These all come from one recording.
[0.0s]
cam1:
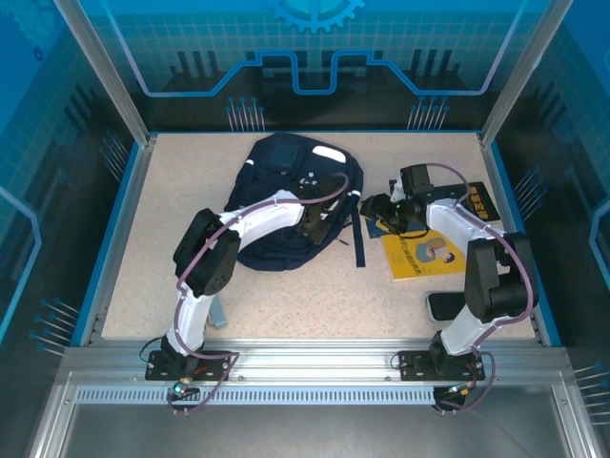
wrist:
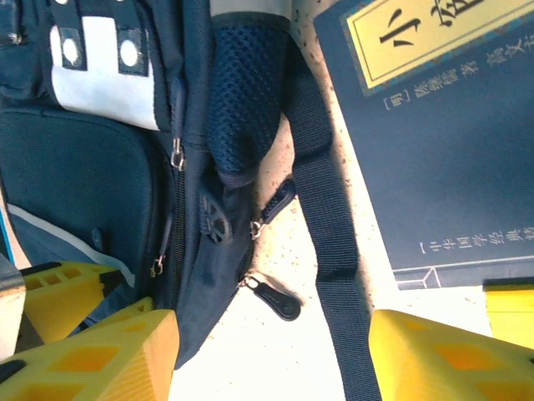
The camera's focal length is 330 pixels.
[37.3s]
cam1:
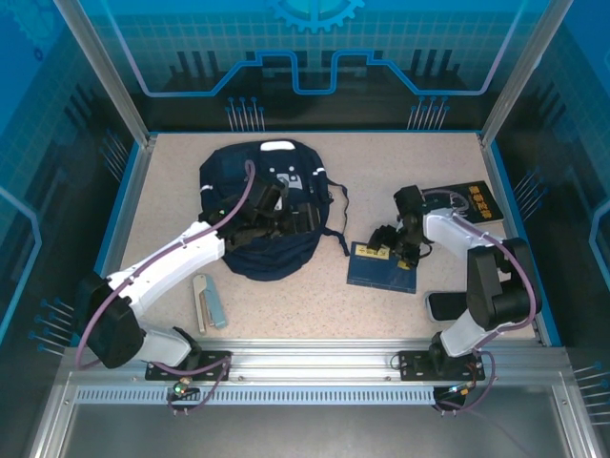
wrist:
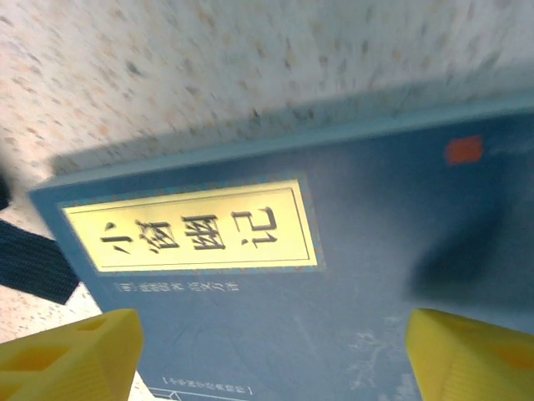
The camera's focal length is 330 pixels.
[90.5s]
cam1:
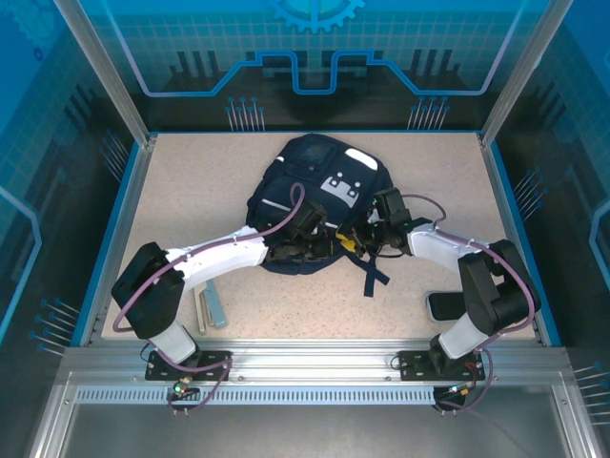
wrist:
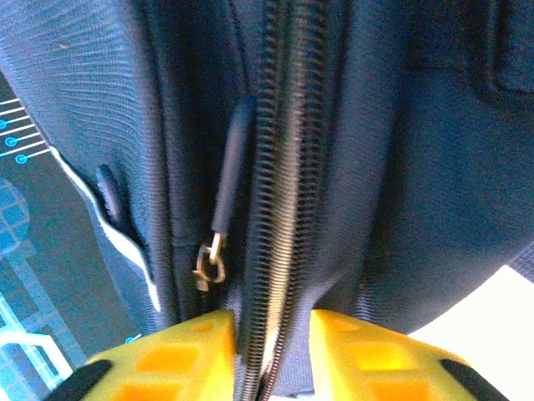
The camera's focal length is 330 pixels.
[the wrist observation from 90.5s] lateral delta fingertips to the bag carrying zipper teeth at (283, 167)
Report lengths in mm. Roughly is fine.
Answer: Best guess: 2 mm right.
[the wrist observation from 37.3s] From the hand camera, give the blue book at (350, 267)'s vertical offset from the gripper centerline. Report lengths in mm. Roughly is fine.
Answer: Shift 10 mm up to line up.
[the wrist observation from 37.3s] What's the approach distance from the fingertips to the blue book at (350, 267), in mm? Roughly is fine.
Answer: Approx. 14 mm.
